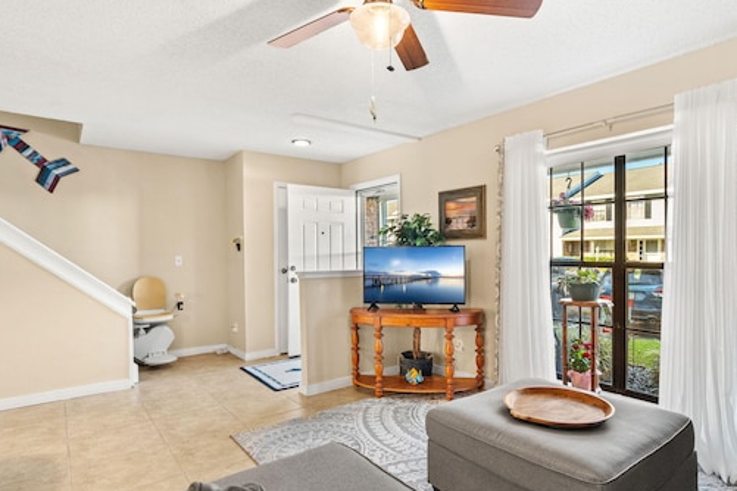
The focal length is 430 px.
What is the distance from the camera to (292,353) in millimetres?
5146

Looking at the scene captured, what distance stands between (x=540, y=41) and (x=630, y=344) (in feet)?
7.17

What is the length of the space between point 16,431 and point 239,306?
92.6 inches

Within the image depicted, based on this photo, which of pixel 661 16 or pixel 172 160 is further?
pixel 172 160

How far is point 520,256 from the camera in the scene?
3.31 metres

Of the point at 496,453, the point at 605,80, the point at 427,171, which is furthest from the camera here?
the point at 427,171

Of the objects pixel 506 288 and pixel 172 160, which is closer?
pixel 506 288

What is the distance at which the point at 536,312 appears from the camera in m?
3.21

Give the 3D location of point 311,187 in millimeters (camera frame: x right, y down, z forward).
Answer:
(-663, -681, 5212)

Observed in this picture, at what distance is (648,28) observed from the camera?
2264 millimetres

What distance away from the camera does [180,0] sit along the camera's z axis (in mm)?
2100

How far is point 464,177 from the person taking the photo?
398 cm

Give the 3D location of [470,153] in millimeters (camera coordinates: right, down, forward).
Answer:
(931, -830, 3921)

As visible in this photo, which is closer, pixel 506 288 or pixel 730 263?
pixel 730 263

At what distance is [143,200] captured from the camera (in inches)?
202

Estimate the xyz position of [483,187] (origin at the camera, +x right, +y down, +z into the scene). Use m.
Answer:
(1.02, -0.51, 3.79)

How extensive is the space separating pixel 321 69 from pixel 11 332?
3.27 meters

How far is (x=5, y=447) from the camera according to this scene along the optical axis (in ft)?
9.52

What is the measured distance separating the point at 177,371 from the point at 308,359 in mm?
1776

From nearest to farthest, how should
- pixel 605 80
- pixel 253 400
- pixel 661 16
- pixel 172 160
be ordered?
1. pixel 661 16
2. pixel 605 80
3. pixel 253 400
4. pixel 172 160

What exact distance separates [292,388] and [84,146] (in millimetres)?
3378

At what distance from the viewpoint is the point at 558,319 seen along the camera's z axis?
3525mm

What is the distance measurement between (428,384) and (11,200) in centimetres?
435
